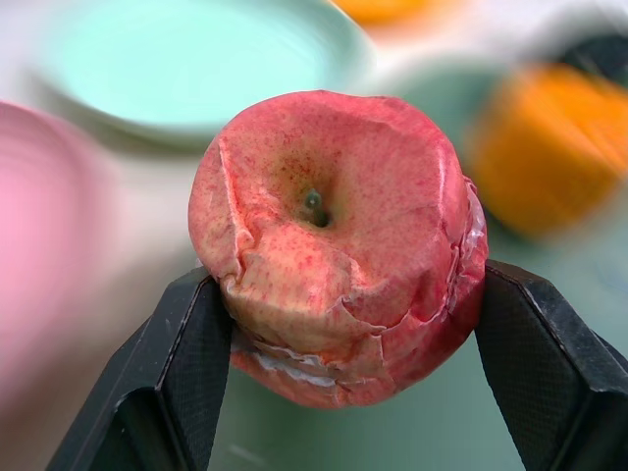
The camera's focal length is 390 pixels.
[request] Compared with point (232, 280), is point (351, 68) closer to the camera? Yes or no?
[reply] no
[request] Point (586, 355) vs point (257, 371): is the first one nearer the camera? Yes or no?
[reply] yes
[request] What's the z-distance of point (460, 185) from the camera?
[reply] 8.1 cm
[request] Is it point (473, 237) or point (126, 361) that's closer to the camera?
[reply] point (126, 361)
[request] What's the straight distance from point (473, 237) over to point (351, 68)?
[reply] 22.4 cm
